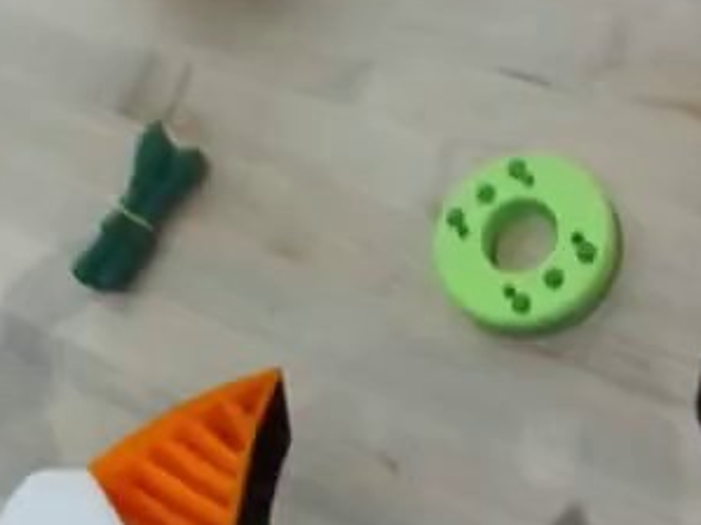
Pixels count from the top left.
need width of the lime-green round disc
Close to 0.087 m.

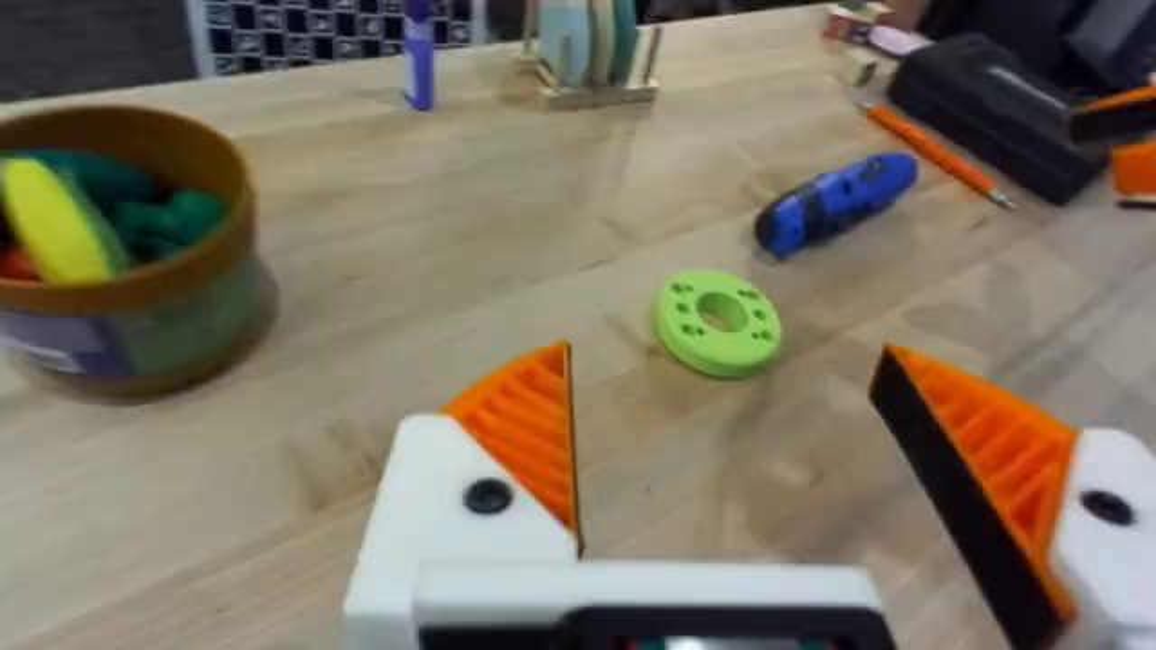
need width of the blue powered screwdriver
Close to 0.051 m.

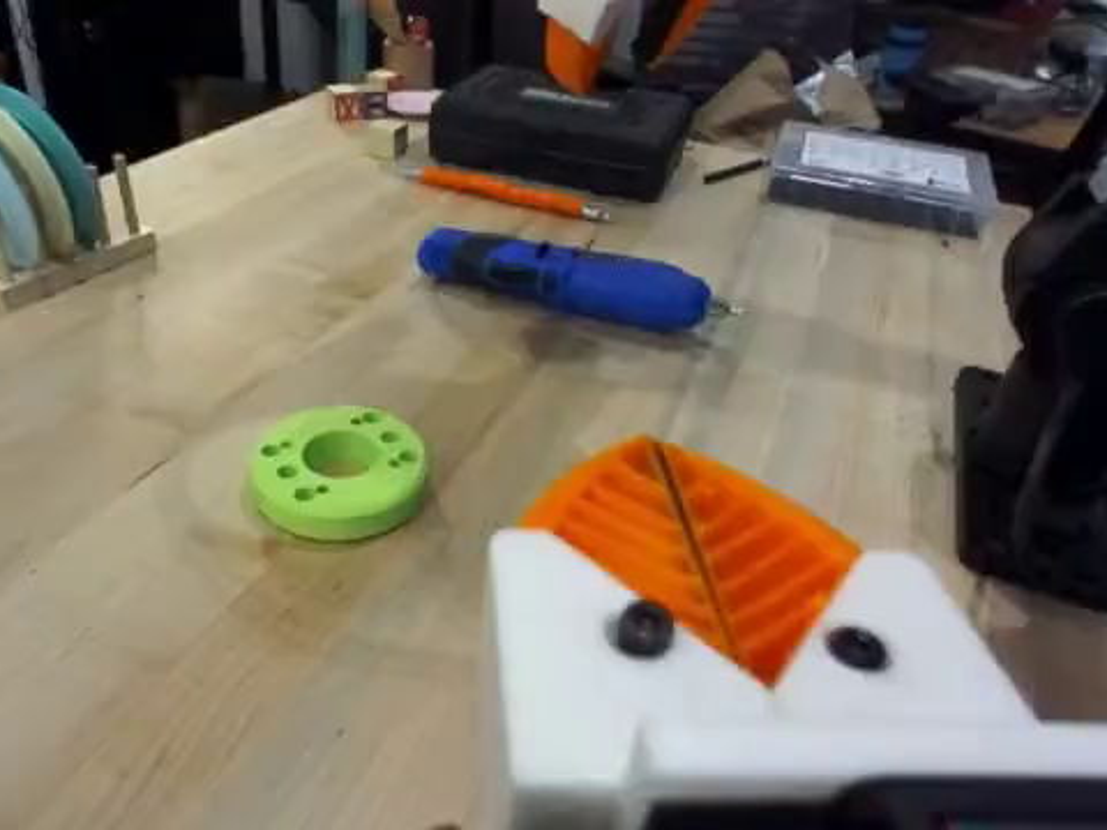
need width of the blue screwdriver
Close to 0.044 m.

